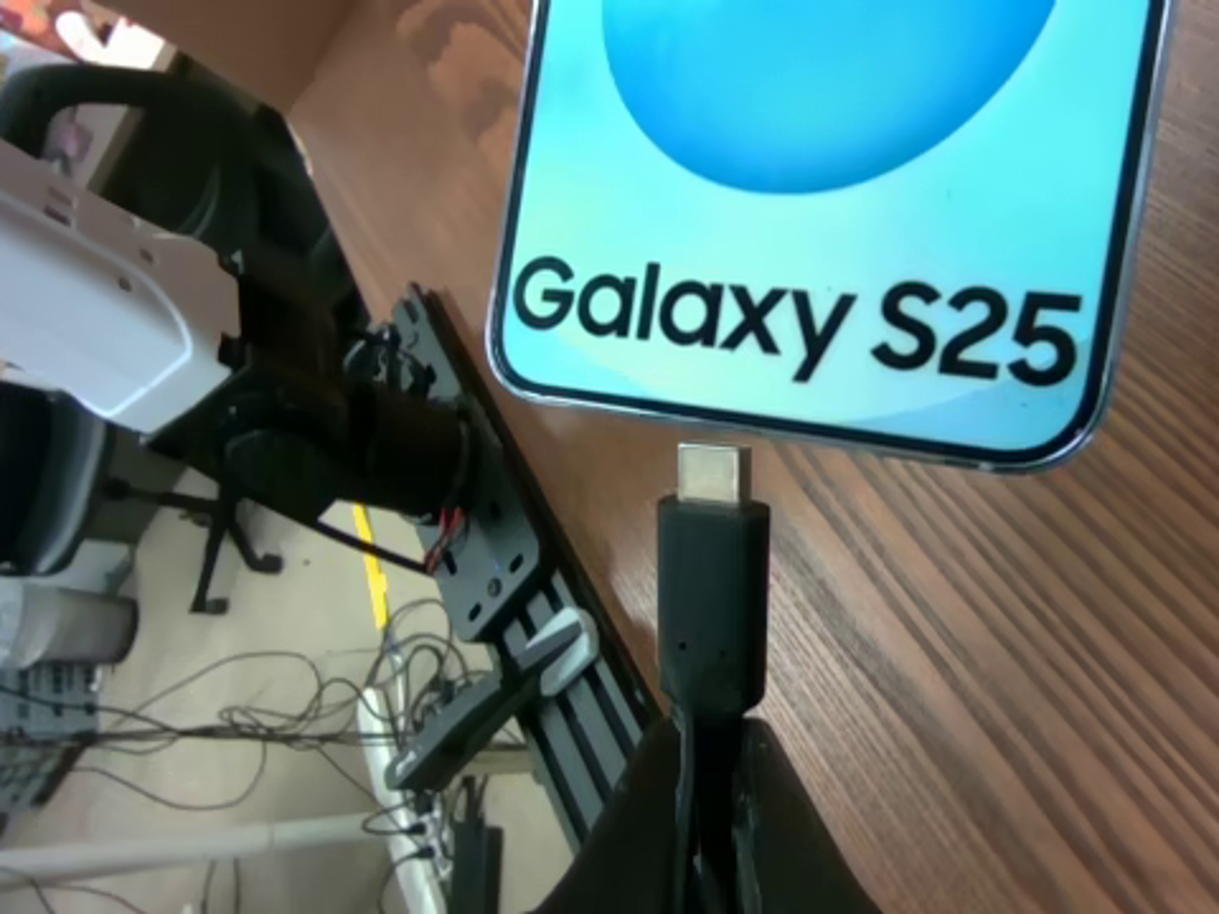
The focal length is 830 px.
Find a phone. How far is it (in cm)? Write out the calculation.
Location: (826, 194)
Edge pixels: (517, 150), (1132, 243)
Span in the image = √((1132 - 517)² + (243 - 150)²) = 622 px
Real span ≈ 6.8 cm
Distance = focal length × real span / span in the image = 830 × 6.8 / 622 = 9.1 cm
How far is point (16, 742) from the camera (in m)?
2.222
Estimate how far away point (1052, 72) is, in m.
0.078
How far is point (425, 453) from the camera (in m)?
0.396
